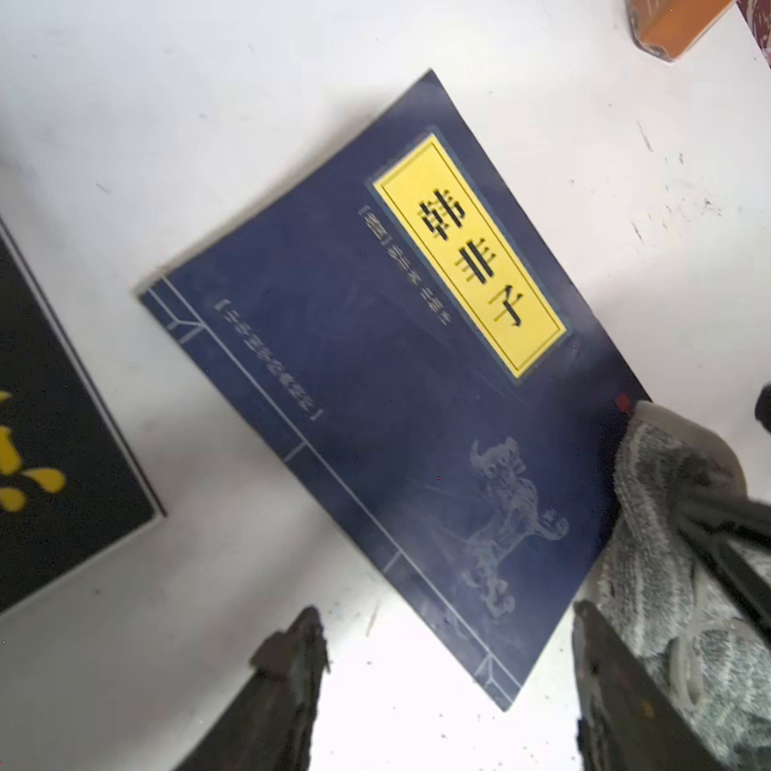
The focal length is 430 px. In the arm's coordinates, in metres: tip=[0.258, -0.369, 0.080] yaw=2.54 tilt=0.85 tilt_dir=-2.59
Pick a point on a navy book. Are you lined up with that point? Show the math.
Navy book: at (396, 400)
Spot straight below the gripper: (364, 584)
Gap right in the picture ~ 0.006 m
Gap up in the picture ~ 0.061 m
Picture right, in the arm's axes = (cos(yaw), sin(yaw)) = (cos(2.54), sin(2.54)) = (-0.824, 0.566)
Picture up, in the arm's axes = (-sin(yaw), cos(yaw)) = (-0.566, -0.824)
Move = gap right * picture right + gap up * picture up = 0.006 * (-0.824, 0.566) + 0.061 * (-0.566, -0.824) = (-0.039, -0.047) m
Goal = tip + move = (0.258, -0.369) + (-0.039, -0.047) = (0.219, -0.416) m
Length of the move = sqrt((-0.039)**2 + (-0.047)**2) = 0.061 m
Lined up (within 0.02 m)? 0.061 >= 0.02, so no
